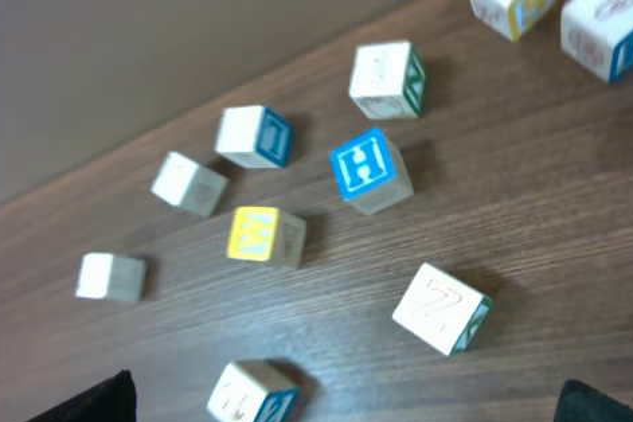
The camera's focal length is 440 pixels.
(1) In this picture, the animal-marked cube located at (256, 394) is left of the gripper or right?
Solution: Left.
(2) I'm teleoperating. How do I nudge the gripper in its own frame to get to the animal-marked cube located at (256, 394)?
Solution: 4.6 cm to the left, 9.1 cm down, 9.6 cm forward.
